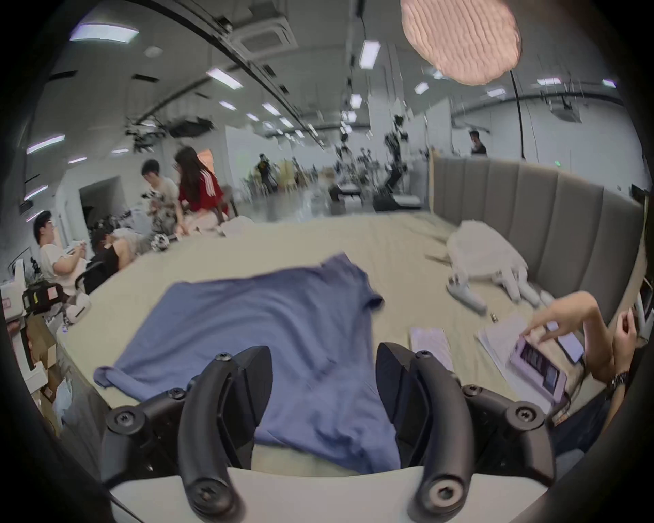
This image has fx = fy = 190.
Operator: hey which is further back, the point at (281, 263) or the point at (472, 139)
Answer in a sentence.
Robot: The point at (472, 139) sits farther back.
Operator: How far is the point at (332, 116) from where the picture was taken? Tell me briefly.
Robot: About 5.86 m.
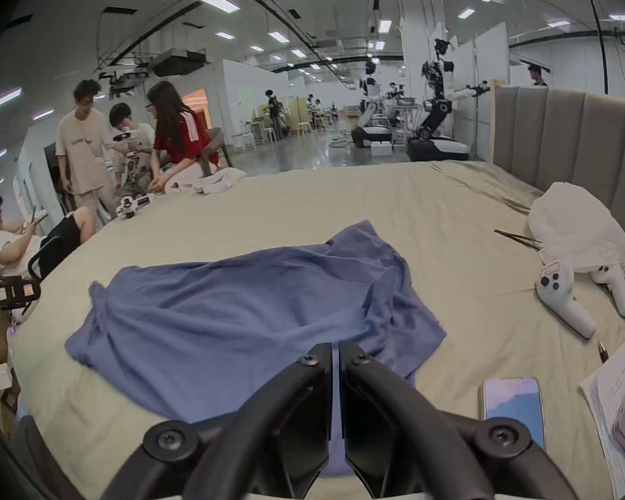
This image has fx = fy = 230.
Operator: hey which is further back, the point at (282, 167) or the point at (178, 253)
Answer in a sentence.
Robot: The point at (282, 167) sits farther back.
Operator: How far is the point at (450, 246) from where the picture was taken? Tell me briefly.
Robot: About 0.36 m.
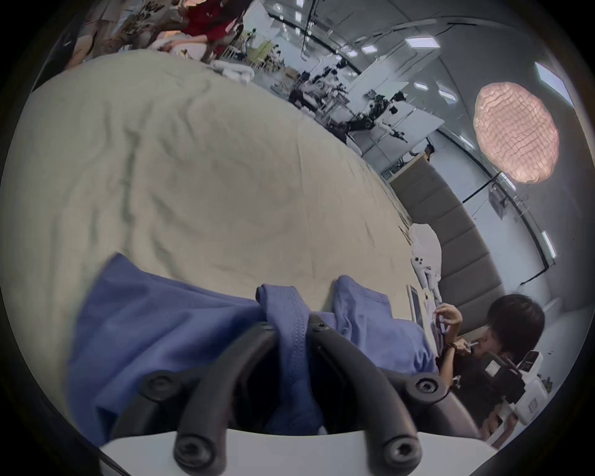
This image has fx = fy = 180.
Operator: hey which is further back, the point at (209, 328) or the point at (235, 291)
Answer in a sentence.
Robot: The point at (235, 291) sits farther back.
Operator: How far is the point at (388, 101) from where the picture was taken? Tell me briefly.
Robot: About 1.80 m.
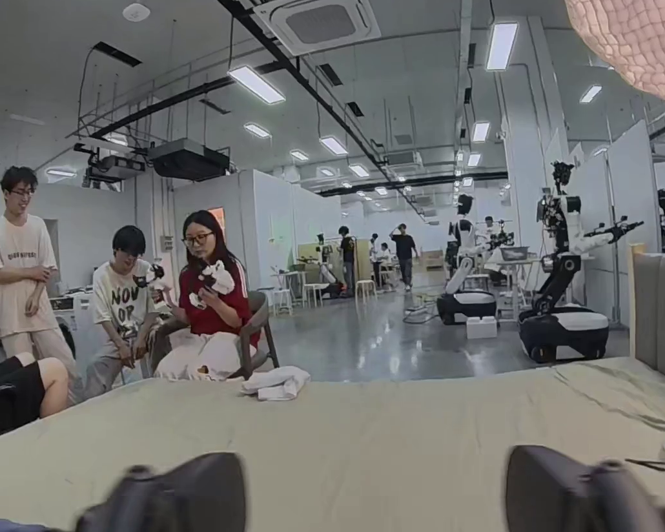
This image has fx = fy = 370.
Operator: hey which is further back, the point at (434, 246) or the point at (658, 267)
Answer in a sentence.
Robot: The point at (434, 246) sits farther back.
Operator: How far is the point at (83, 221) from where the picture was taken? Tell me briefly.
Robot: About 6.74 m.
